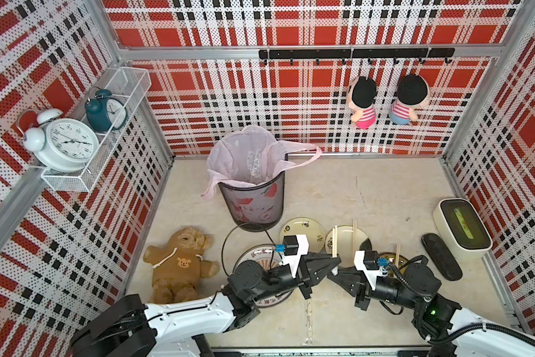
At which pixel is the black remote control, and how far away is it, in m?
(443, 258), 0.915 m
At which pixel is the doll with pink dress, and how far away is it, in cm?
(361, 94), 97.1 cm
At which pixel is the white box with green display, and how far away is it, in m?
(457, 221), 0.960 m
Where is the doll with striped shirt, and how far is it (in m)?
(412, 91), 0.933 m
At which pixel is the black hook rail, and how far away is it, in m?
(394, 54), 0.904 m
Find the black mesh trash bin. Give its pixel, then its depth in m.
(260, 207), 0.896 m
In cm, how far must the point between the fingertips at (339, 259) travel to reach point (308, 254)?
7.0
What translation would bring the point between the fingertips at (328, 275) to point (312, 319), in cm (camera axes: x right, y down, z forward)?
-3.1, 16.3, 12.6
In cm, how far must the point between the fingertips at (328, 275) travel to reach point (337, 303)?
21.2
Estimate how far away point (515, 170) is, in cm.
90.5
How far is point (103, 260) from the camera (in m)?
0.858
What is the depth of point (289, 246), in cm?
56.9
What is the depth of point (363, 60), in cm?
96.5
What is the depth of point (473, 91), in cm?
104.2
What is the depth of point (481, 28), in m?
0.883
